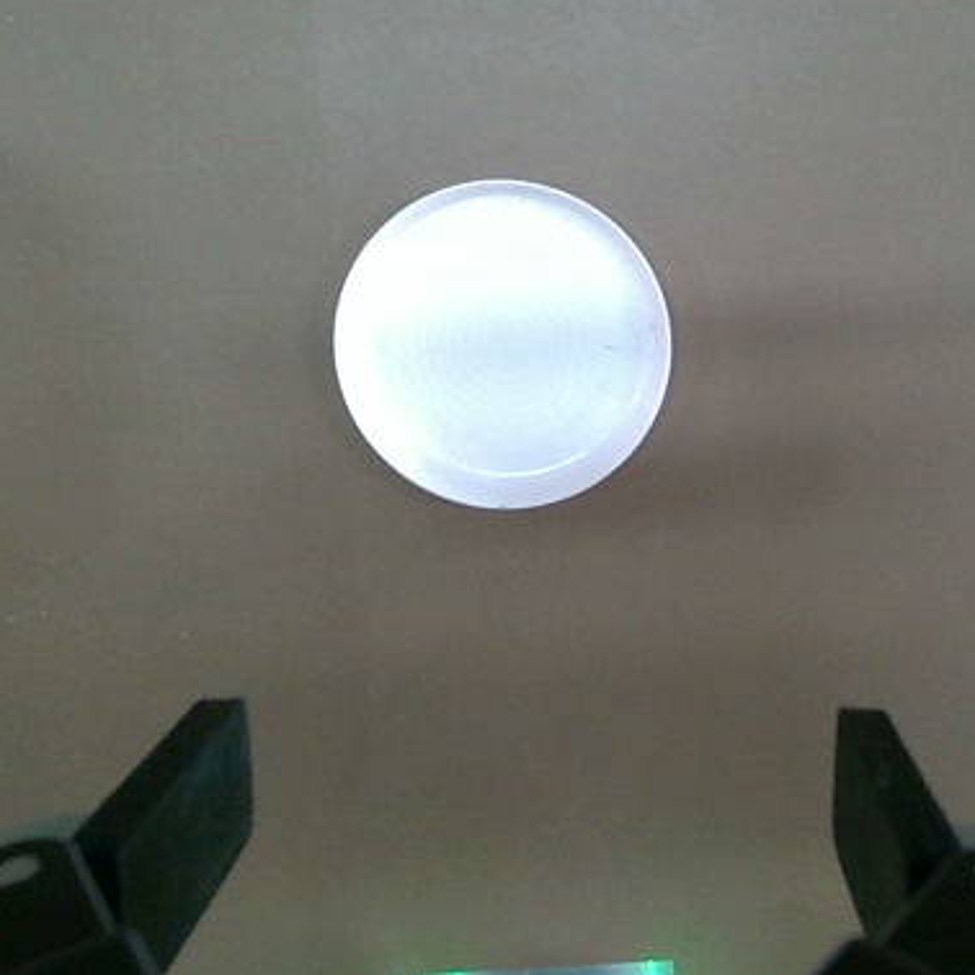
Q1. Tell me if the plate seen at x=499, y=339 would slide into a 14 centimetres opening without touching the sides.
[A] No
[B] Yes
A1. A

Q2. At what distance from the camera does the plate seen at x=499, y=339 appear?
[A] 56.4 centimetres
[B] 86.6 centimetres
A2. A

